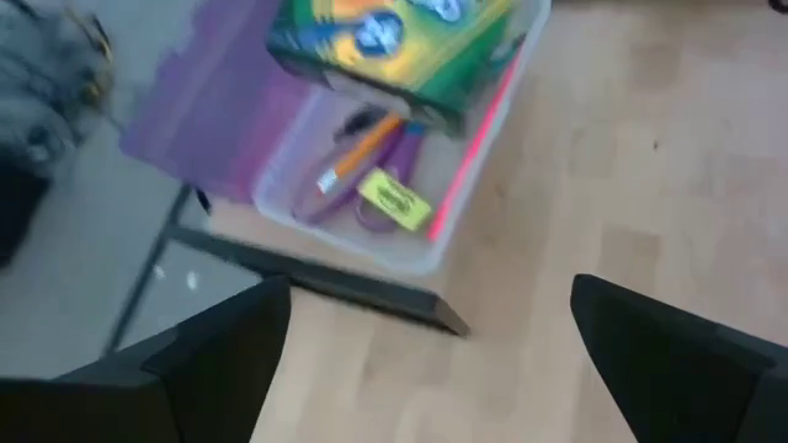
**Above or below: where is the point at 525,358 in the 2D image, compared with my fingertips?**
The point at 525,358 appears below the fingertips in the 2D image.

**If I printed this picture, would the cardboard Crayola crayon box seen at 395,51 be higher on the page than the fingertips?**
Yes.

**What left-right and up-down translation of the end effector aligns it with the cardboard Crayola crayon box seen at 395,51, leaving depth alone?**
Translate 0.011 m to the left and 0.072 m up.

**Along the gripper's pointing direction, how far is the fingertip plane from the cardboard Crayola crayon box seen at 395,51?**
Around 0.153 m to go.

